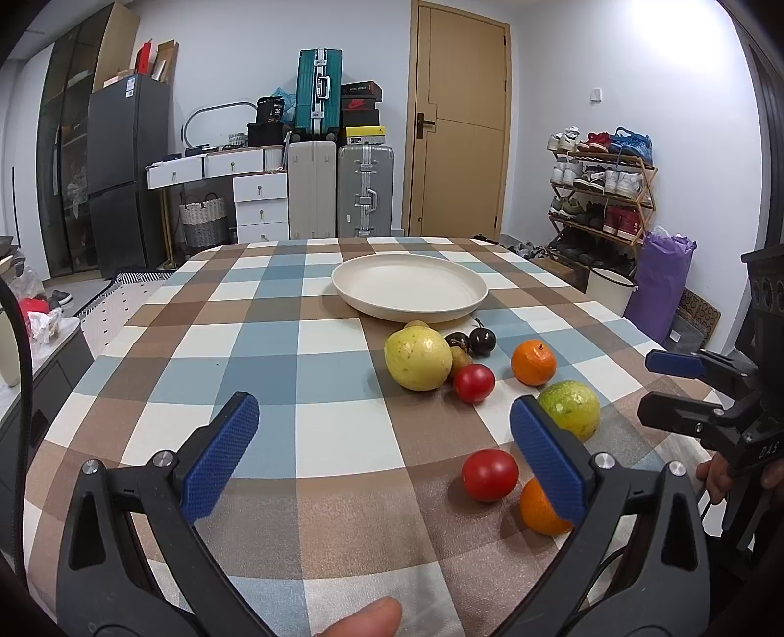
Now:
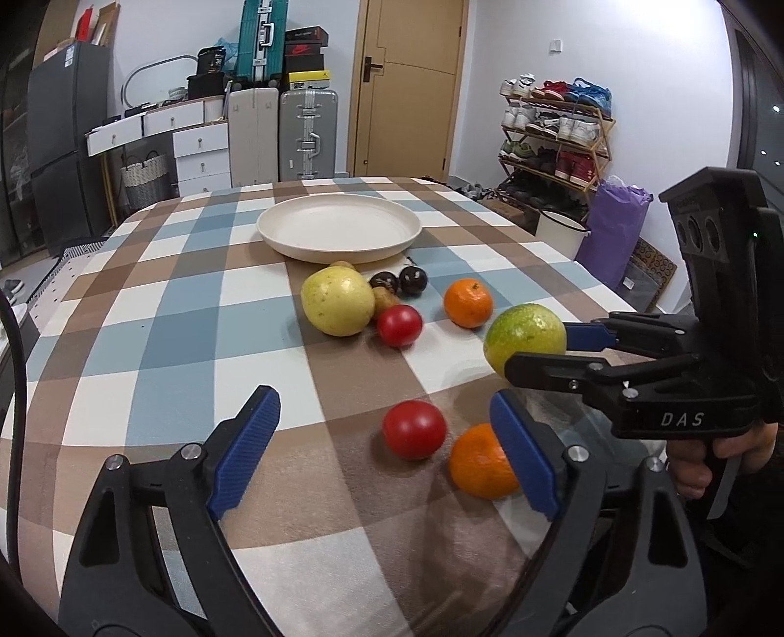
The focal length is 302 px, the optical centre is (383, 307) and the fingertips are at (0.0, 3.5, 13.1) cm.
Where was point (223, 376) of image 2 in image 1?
[304, 420]
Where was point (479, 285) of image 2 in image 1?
[543, 346]
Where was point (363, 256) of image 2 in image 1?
[436, 316]
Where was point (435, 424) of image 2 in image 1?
[509, 469]
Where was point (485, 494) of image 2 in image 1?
[549, 531]
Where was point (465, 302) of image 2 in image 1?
[532, 362]
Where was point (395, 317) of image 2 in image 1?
[471, 375]
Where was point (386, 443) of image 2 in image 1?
[464, 486]
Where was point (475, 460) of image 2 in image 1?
[543, 499]
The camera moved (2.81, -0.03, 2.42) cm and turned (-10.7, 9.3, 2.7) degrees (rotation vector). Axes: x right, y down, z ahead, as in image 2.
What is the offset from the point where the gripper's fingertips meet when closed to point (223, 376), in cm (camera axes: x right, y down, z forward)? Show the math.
In image 1: (304, 420)
Lens distortion: too large to triangulate
Depth ≈ 22.0 cm
Right of the camera ≈ -13.3 cm
Down from the camera ≈ 5.7 cm
Offset = (right, down, depth) - fingertips = (-13.3, 5.7, 22.0) - (0.0, 3.5, 13.1) = (-13.3, 2.2, 8.9) cm
Would closing now pinch that exact spot? no
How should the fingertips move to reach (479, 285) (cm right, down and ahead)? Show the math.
In image 1: (543, 346)
Lens distortion: too large to triangulate
Depth ≈ 29.2 cm
Right of the camera ≈ 9.6 cm
Down from the camera ≈ -2.2 cm
Offset = (right, down, depth) - fingertips = (9.6, -2.2, 29.2) - (0.0, 3.5, 13.1) = (9.6, -5.7, 16.1) cm
Would closing now pinch that exact spot? no
